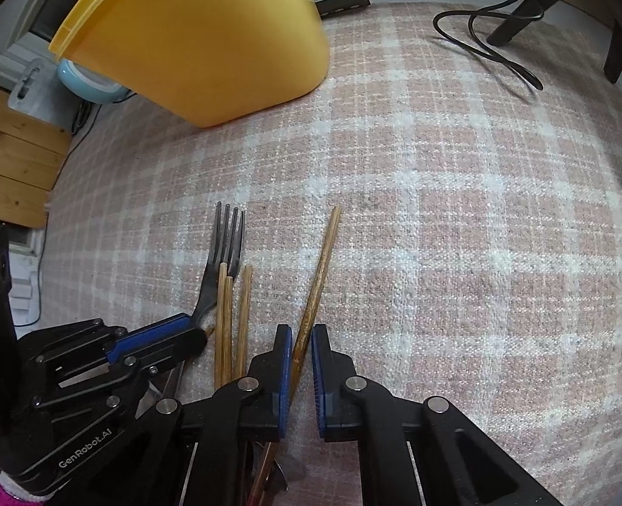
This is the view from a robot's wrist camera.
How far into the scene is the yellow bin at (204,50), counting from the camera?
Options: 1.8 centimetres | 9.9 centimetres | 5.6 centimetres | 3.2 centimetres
9.9 centimetres
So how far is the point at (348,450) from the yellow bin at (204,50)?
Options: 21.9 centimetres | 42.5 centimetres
21.9 centimetres
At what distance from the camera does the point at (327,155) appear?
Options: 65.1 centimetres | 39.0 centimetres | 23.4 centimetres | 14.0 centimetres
14.0 centimetres
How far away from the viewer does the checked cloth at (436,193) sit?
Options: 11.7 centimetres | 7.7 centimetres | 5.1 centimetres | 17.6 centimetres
11.7 centimetres
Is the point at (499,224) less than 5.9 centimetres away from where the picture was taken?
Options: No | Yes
No
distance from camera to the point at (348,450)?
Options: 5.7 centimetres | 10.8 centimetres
10.8 centimetres
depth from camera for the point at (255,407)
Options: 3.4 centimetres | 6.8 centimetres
6.8 centimetres
